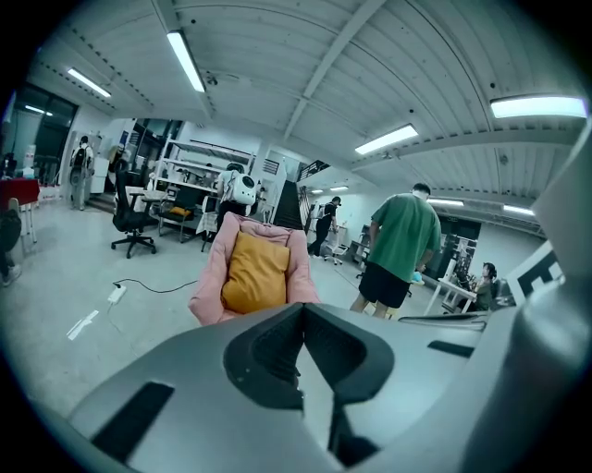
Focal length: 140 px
which of the spot at pixel x=342, y=146 and the spot at pixel x=222, y=144 does the camera see from farther away
Return JSON. -> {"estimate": "spot at pixel x=222, y=144"}
What is the depth value of the spot at pixel x=361, y=168 in m? Return JSON. -> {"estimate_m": 3.35}
Can you tell if the spot at pixel x=384, y=236 is more than 2 m away from the camera? Return JSON. -> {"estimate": false}
depth of the spot at pixel x=317, y=139
(Unit: m) Return JSON. -> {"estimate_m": 2.97}
Depth check: is the spot at pixel x=315, y=274 in front of the spot at pixel x=188, y=260 from the camera's point of view? Return JSON. -> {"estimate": false}
Using depth, how far is the spot at pixel x=317, y=139 from the spot at pixel x=188, y=260 in m? Return JSON. -> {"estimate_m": 3.60}
Taking depth into account, what's the distance between the spot at pixel x=384, y=236 and the spot at pixel x=315, y=274 in m? Return JSON. -> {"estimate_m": 1.84}
